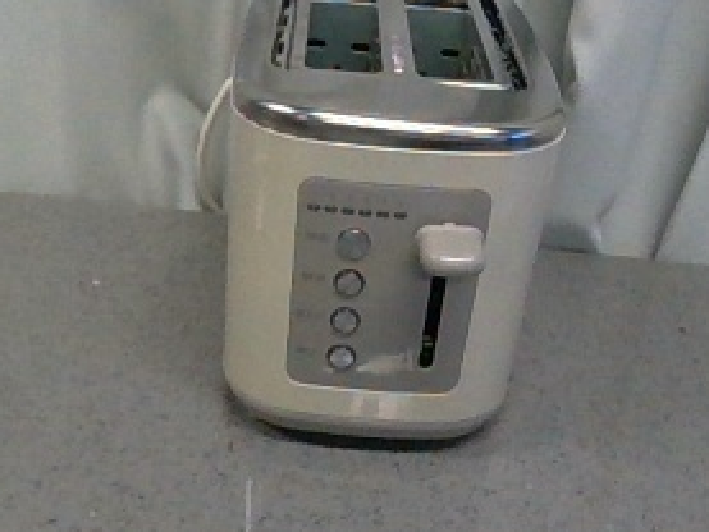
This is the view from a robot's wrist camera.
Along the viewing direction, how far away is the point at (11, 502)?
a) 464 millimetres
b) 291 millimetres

a)

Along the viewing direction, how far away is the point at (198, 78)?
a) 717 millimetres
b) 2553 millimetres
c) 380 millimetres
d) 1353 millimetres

a)

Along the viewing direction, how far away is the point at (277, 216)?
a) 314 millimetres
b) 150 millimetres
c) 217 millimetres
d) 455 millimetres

d)

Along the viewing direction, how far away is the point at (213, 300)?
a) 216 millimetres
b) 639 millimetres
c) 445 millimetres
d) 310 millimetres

b)

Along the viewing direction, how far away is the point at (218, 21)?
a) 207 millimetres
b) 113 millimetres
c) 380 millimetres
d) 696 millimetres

d)

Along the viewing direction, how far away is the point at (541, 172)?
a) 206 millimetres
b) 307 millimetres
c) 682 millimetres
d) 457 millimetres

d)

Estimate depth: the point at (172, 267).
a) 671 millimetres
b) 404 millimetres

a)

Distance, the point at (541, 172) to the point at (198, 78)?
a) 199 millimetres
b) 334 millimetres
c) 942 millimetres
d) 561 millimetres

b)

